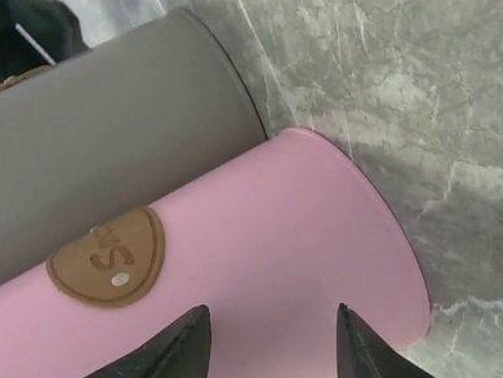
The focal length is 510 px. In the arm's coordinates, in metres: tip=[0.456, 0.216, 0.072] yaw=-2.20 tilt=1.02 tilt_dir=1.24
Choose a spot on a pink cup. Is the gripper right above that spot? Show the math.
Pink cup: at (284, 235)
Where the gripper would land: (417, 227)
Error right in the picture ≈ -0.023 m
Error up in the picture ≈ -0.006 m
Picture right, in the arm's axes = (cos(yaw), sin(yaw)) = (cos(-2.20), sin(-2.20)) = (-0.589, -0.808)
Picture up, in the arm's axes = (-sin(yaw), cos(yaw)) = (0.808, -0.589)
Move = error right × picture right + error up × picture up = -0.023 × (-0.589, -0.808) + (-0.006) × (0.808, -0.589) = (0.009, 0.022) m
New position = tip + move = (0.456, 0.216) + (0.009, 0.022) = (0.465, 0.238) m
Distance to move = √(0.009² + 0.022²) = 0.024 m
Lined up (within 0.02 m)? 0.024 ≥ 0.02, so no
